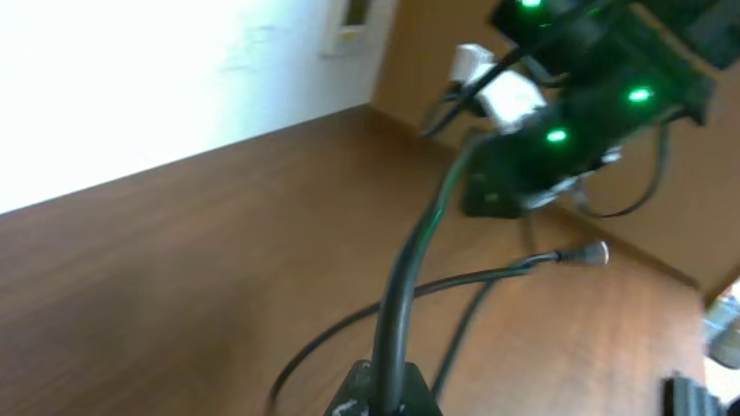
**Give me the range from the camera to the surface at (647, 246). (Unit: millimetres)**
approx. 874 mm

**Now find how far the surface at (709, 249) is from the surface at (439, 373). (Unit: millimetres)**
approx. 653 mm

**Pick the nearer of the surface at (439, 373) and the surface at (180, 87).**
the surface at (439, 373)

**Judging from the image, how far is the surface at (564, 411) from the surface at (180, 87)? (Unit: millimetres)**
approx. 639 mm

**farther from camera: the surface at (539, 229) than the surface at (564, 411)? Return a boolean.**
true

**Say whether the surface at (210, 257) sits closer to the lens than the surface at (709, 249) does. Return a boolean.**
true

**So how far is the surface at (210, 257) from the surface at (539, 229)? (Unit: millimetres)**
approx. 580 mm

